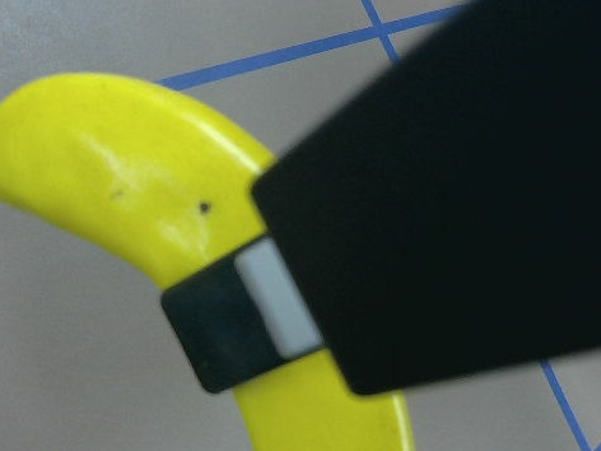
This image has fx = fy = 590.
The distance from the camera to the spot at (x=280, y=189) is 5.9 cm.
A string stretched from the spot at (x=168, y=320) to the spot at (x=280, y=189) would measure 5.0 cm.
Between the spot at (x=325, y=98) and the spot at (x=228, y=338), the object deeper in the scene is the spot at (x=325, y=98).
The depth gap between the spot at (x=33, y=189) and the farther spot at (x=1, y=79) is 22.2 cm.
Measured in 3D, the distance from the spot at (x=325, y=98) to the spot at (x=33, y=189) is 34.4 cm.
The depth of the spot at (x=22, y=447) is 29.9 cm.
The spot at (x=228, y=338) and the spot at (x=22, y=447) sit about 25.9 cm from each other.
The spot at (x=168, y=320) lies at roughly 10.0 cm from the camera.
